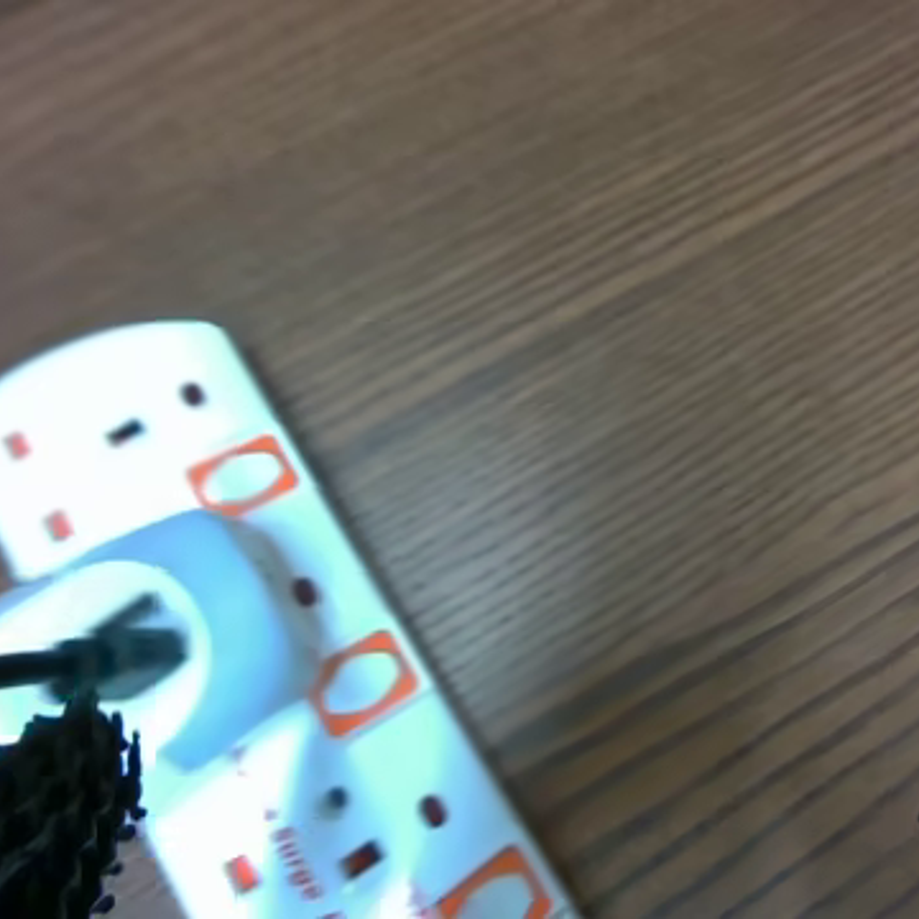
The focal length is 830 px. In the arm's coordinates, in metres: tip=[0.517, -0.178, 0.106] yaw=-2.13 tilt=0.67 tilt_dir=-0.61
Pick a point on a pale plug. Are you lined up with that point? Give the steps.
Pale plug: pixel (187, 634)
Going straight down, the gripper lands at: (537, 706)
Gap right in the picture: about -0.062 m
Gap up in the picture: about 0.014 m
Picture right, in the arm's axes = (cos(yaw), sin(yaw)) = (cos(-2.13), sin(-2.13)) = (-0.531, -0.848)
Picture up, in the arm's axes = (-sin(yaw), cos(yaw)) = (0.848, -0.531)
Move = gap right * picture right + gap up * picture up = -0.062 * (-0.531, -0.848) + 0.014 * (0.848, -0.531) = (0.045, 0.045) m
Goal = tip + move = (0.517, -0.178) + (0.045, 0.045) = (0.562, -0.133) m
Distance to move = sqrt(0.045^2 + 0.045^2) = 0.064 m
Lined up (within 0.02 m)? 0.064 >= 0.02, so no
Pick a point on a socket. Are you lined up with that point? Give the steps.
Socket: pixel (80, 437)
Going straight down, the gripper lands at: (537, 706)
Gap right in the picture: about -0.105 m
Gap up in the picture: about 0.058 m
Picture right, in the arm's axes = (cos(yaw), sin(yaw)) = (cos(-2.13), sin(-2.13)) = (-0.531, -0.848)
Picture up, in the arm's axes = (-sin(yaw), cos(yaw)) = (0.848, -0.531)
Move = gap right * picture right + gap up * picture up = -0.105 * (-0.531, -0.848) + 0.058 * (0.848, -0.531) = (0.105, 0.058) m
Goal = tip + move = (0.517, -0.178) + (0.105, 0.058) = (0.622, -0.120) m
Distance to move = sqrt(0.105^2 + 0.058^2) = 0.120 m
Lined up (within 0.02 m)? 0.120 >= 0.02, so no
